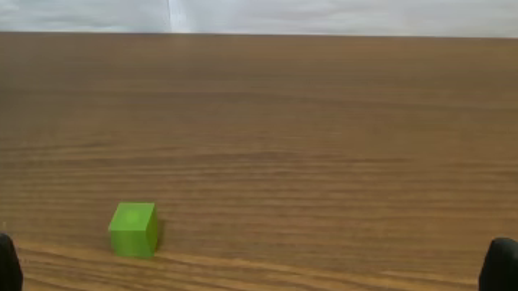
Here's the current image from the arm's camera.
Looking at the image, how far left or right of the fingertips is the green cube? Answer in a sentence.
In the left-right direction, the green cube is displaced from the claw by 3.2 inches to the left.

Ignoring left-right and up-down, how far ahead of the fingers along the gripper's pointing direction is the green cube? Answer in a sentence.
The axial distance from the jaws to the green cube is 6.8 inches.

